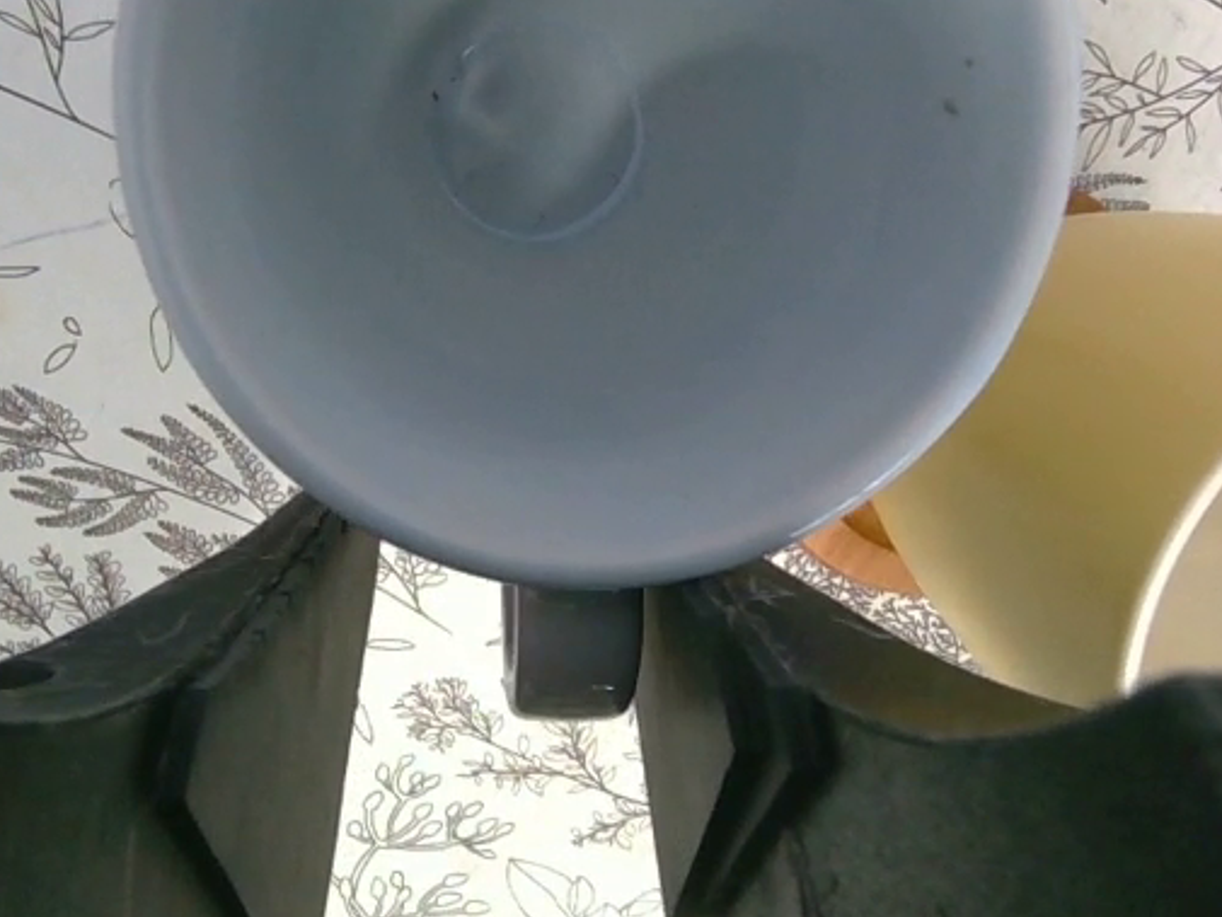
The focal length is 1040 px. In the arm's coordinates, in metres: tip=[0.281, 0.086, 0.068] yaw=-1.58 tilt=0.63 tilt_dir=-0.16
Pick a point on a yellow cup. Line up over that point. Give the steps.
Yellow cup: pixel (1213, 349)
Spot straight below the gripper: (495, 497)
Offset right in the picture ≈ 0.075 m
Offset up in the picture ≈ 0.030 m
Picture right, in the arm's axes = (cos(yaw), sin(yaw)) = (cos(-1.58), sin(-1.58)) = (-0.009, -1.000)
Picture up, in the arm's axes = (-sin(yaw), cos(yaw)) = (1.000, -0.009)
Move = offset right × picture right + offset up × picture up = 0.075 × (-0.009, -1.000) + 0.030 × (1.000, -0.009) = (0.029, -0.075) m
Target = tip + move = (0.281, 0.086) + (0.029, -0.075) = (0.310, 0.011) m
Length of the move = √(0.029² + (-0.075)²) = 0.080 m
Lined up already (within 0.02 m)? 0.080 ≥ 0.02, so no
